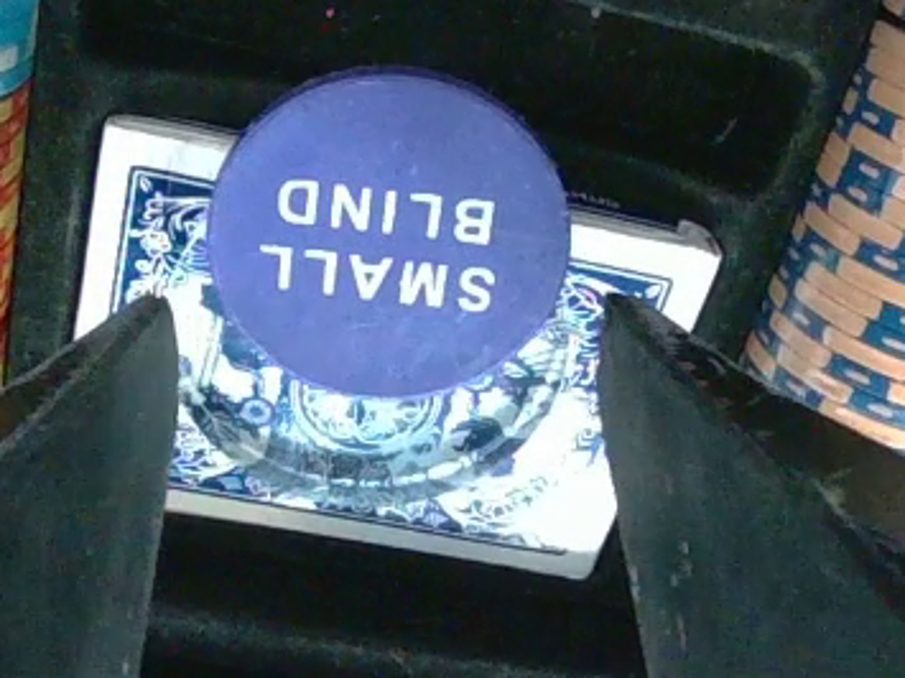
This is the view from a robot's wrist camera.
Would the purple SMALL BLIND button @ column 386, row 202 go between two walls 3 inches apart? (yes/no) Yes
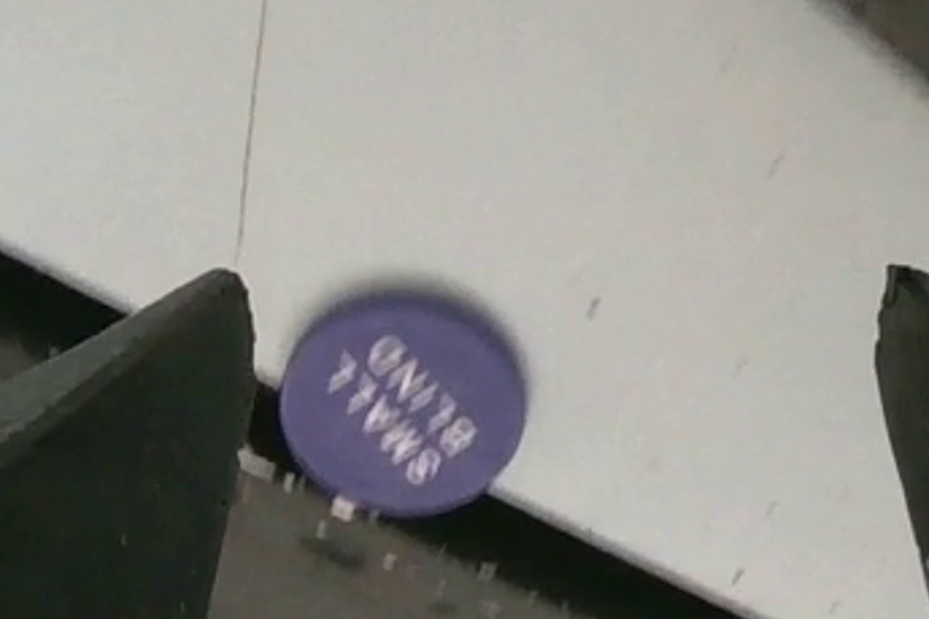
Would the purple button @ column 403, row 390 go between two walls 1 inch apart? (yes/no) No
